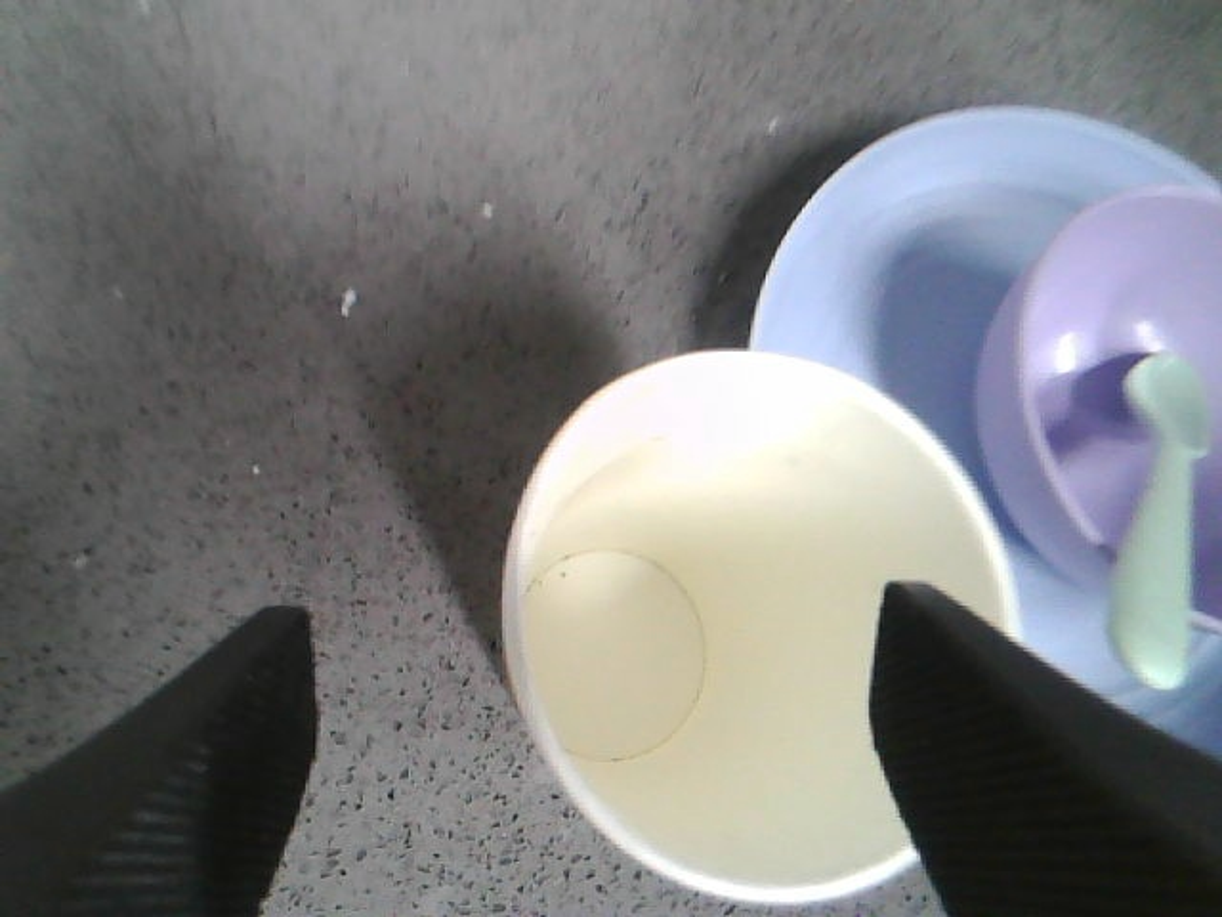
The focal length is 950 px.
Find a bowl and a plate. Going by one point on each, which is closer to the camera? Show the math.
Bowl: pixel (722, 511), depth ~ 21.7 cm
Plate: pixel (892, 272), depth ~ 31.4 cm
Depths: 21.7 < 31.4
Closer: bowl
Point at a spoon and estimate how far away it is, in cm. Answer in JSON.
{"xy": [1165, 392], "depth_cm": 31.5}
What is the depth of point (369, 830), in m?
0.249
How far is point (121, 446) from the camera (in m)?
0.264
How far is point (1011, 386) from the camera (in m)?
0.262
